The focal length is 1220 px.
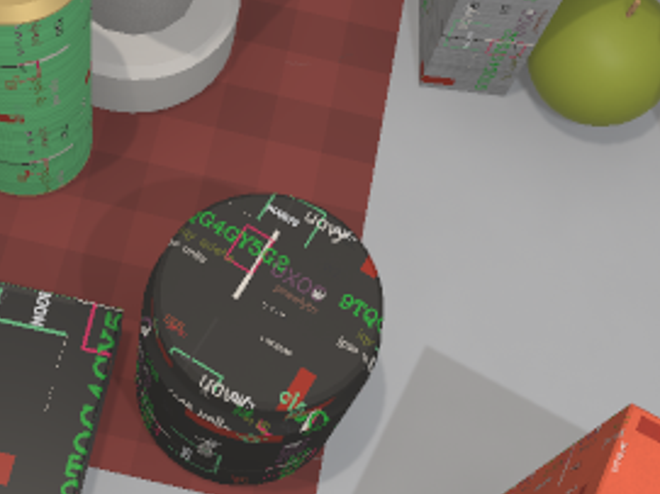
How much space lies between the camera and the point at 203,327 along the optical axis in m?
0.378

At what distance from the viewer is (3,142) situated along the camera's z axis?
44.6 cm

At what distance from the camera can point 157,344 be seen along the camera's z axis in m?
0.391

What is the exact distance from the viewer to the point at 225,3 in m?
0.503

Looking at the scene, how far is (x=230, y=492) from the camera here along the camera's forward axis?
459 millimetres
